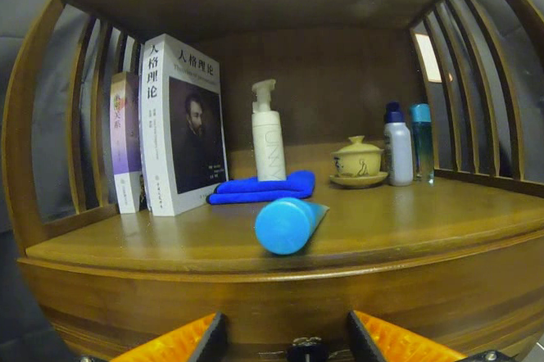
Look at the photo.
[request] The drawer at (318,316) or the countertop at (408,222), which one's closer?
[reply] The drawer is the nearer one.
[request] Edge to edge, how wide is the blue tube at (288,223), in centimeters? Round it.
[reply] Probably around 3 cm.
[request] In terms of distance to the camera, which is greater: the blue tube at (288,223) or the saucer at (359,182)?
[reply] The saucer lies farther out.
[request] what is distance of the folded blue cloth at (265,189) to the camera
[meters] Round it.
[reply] That's 0.34 m.
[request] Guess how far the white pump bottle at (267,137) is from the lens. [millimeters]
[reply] Roughly 374 mm from the viewpoint.
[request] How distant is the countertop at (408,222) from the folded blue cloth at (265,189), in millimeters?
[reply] That's roughly 197 mm.
